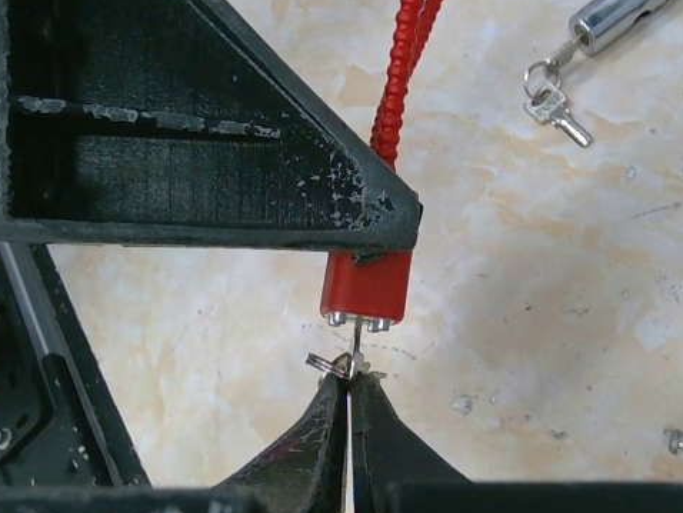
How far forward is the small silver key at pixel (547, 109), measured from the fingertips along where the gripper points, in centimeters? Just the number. 17.3
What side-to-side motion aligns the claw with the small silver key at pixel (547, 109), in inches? right by 3.7
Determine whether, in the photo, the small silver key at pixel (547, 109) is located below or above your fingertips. above
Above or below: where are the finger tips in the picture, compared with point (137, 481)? above
